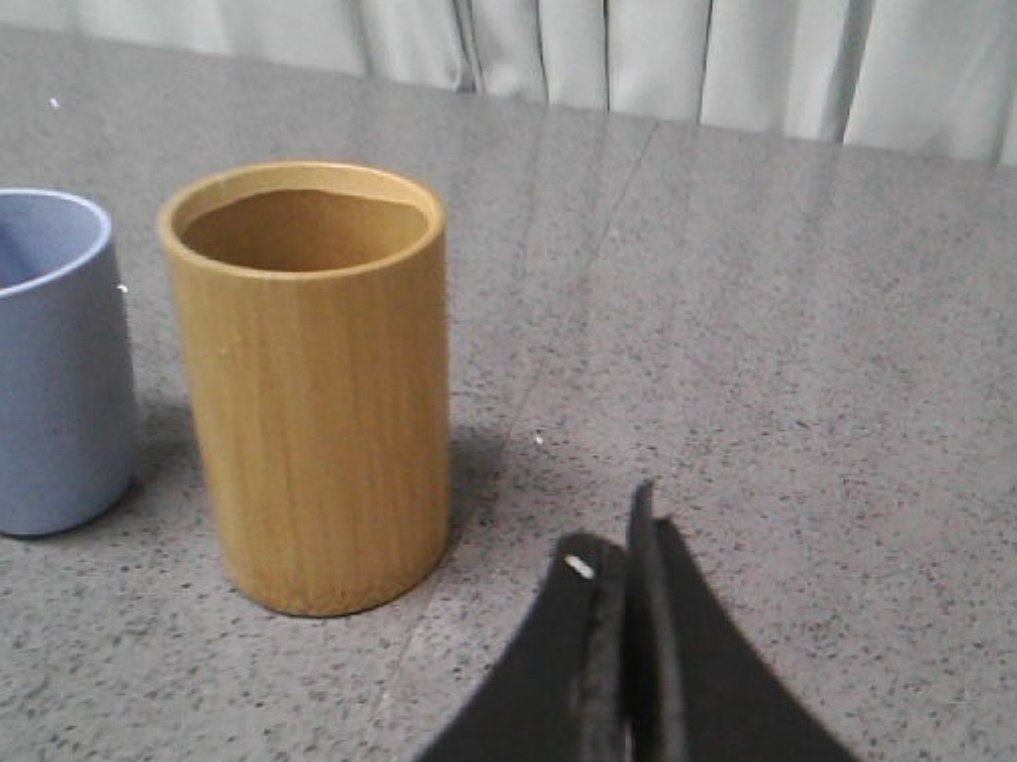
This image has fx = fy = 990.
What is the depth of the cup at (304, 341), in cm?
32.6
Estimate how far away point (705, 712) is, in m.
0.08
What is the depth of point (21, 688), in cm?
30.4
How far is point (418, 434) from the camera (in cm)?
31.6
